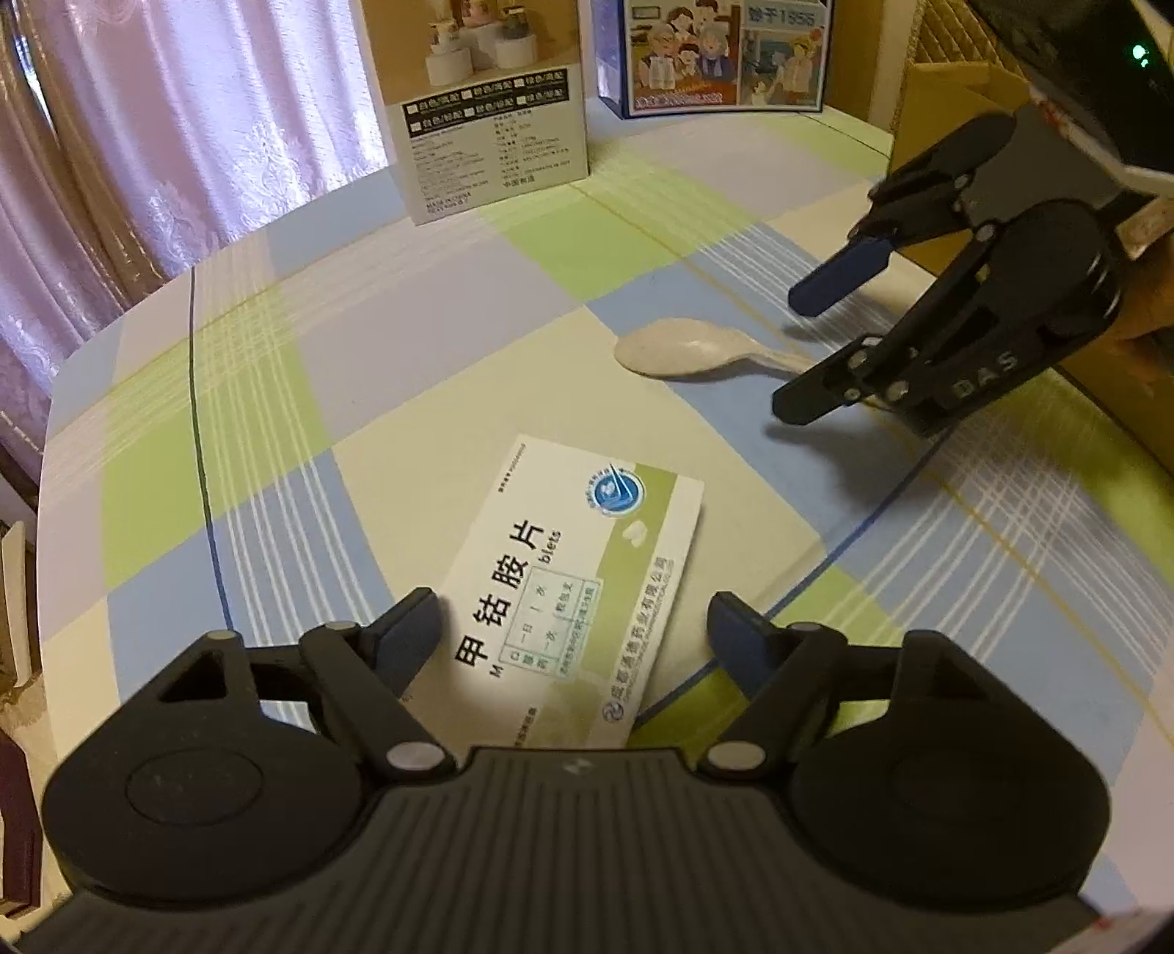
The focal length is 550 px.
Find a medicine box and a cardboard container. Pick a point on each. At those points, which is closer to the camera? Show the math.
Medicine box: at (571, 580), depth ≈ 16.5 cm
Cardboard container: at (954, 96), depth ≈ 19.2 cm
Depths: 16.5 < 19.2
Closer: medicine box
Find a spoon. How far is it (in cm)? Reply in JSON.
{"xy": [690, 349], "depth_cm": 23.5}
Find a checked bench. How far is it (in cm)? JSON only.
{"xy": [439, 309], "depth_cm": 28.2}
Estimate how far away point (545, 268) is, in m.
0.296
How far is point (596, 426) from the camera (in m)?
0.230
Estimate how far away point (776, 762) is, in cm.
6.0
